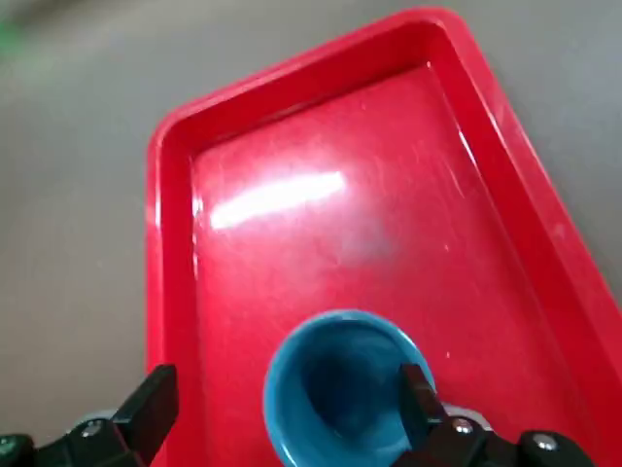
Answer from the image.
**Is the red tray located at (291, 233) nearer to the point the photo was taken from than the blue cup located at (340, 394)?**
no

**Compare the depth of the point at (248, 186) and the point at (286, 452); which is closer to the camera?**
the point at (286, 452)

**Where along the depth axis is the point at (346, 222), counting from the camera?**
26.5 cm

